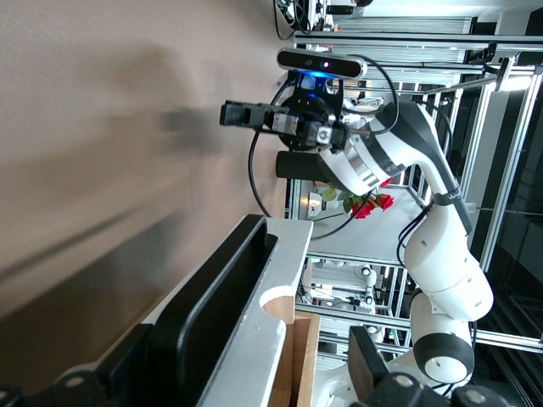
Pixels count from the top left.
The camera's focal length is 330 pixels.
distance from camera to the point at x=487, y=64 - 1.219 meters
farther item, the point at x=163, y=175 vs the point at x=160, y=335 - the point at x=163, y=175
Euclidean the point at x=487, y=64–the point at x=123, y=335 - 1.458 meters
foreground pick, the point at x=57, y=253 vs the point at x=188, y=342 - the point at x=188, y=342
camera-to-point at x=123, y=335 distance - 0.354 meters
the point at x=167, y=197 depth - 0.420 meters
